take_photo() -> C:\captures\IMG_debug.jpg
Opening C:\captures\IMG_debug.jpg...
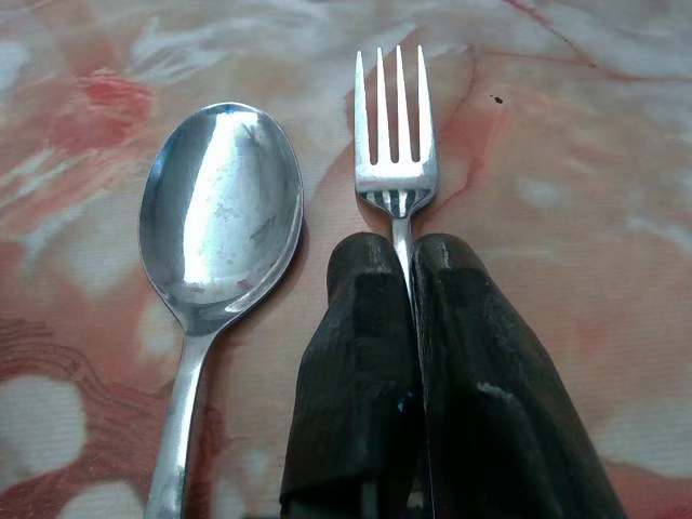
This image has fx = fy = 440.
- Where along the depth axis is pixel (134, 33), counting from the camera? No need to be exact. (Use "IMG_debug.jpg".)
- About 176 mm from the camera.
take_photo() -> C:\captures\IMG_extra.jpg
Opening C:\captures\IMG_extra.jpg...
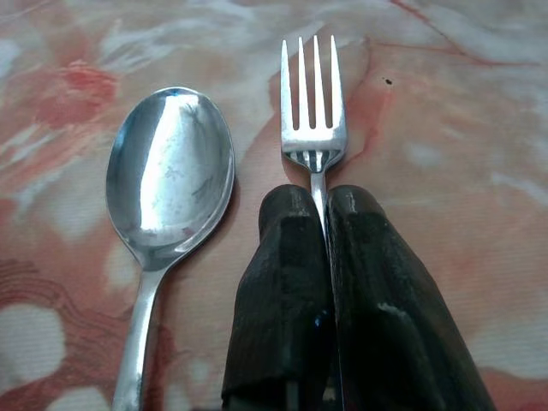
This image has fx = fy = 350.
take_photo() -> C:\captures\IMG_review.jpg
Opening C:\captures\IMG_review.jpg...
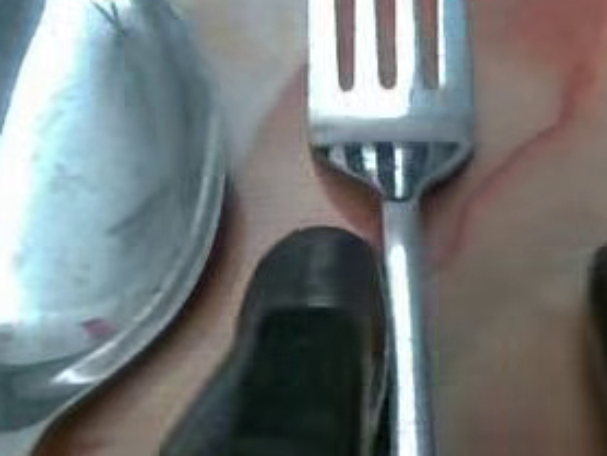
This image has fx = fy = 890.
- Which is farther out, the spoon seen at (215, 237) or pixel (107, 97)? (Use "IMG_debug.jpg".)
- Pixel (107, 97) is more distant.
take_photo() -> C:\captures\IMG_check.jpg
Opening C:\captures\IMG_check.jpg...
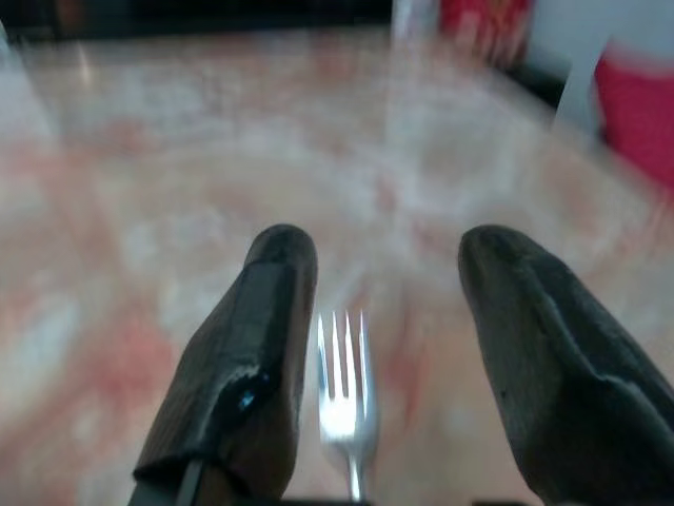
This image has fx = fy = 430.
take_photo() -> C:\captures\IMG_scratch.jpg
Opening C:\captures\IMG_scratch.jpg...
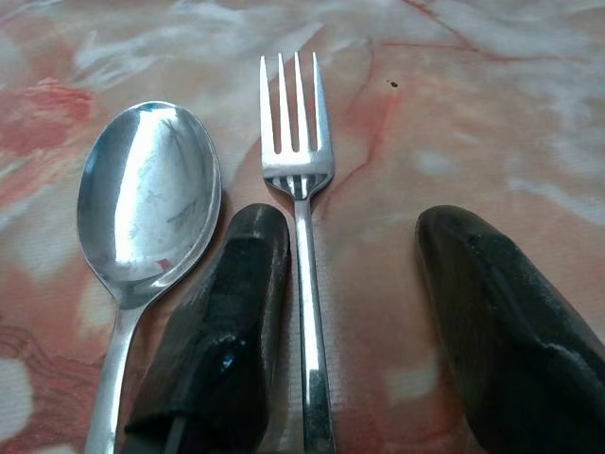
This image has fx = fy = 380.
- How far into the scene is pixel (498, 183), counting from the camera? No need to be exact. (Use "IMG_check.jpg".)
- Roughly 309 mm from the viewpoint.
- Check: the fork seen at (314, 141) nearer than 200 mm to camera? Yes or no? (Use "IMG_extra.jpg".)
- Yes.
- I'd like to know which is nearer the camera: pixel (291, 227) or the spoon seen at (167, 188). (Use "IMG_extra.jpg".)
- I'd say pixel (291, 227).
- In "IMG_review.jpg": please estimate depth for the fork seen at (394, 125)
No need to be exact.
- 121 mm from the camera.
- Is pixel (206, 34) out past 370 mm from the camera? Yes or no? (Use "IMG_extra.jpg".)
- No.
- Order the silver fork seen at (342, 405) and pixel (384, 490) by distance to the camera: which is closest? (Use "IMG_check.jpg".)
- Pixel (384, 490) is the nearer one.
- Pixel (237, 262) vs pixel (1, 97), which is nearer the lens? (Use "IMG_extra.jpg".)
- Pixel (237, 262), it seems.
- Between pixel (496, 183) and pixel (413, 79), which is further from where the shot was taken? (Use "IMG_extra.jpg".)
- Looks like pixel (413, 79).
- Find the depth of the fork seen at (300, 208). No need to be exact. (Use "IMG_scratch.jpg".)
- Depth: 113 mm.
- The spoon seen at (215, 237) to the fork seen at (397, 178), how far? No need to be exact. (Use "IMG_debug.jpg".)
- Roughly 52 mm in a straight line.
